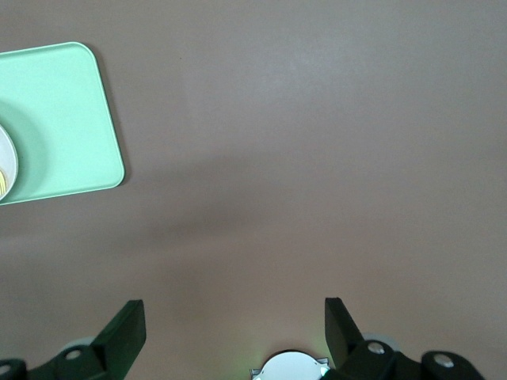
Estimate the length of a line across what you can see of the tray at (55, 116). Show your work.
Real span ~ 26.8 cm
Edges: (40, 47), (63, 194)
Span in the image = sqrt((63 - 40)**2 + (194 - 47)**2) = 149 px
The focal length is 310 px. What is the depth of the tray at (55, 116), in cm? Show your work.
Depth = focal length * real span / span in the image = 310 * 26.8 / 149 = 55.8 cm
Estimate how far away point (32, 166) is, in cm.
58.7
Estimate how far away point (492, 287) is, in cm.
67.1
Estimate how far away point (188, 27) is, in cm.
53.3
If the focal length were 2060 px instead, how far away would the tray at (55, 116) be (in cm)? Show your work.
Depth = focal length * real span / span in the image = 2060 * 26.8 / 149 = 370.5 cm
